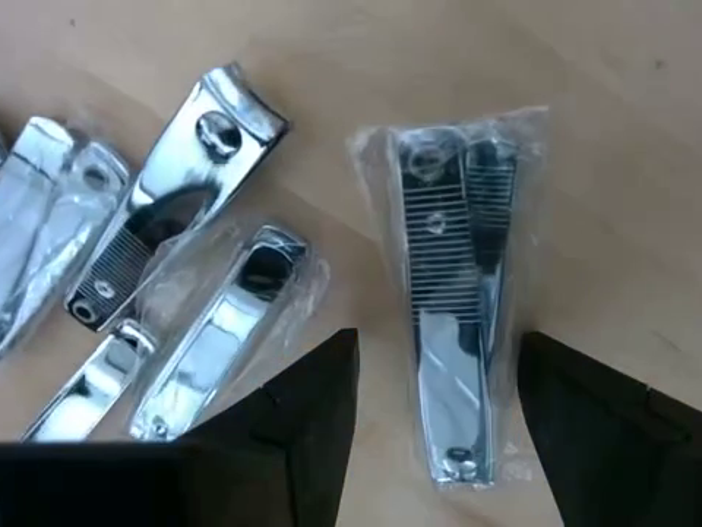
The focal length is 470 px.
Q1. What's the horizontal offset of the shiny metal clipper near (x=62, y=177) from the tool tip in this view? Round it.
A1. 0.07 metres to the left, more or less.

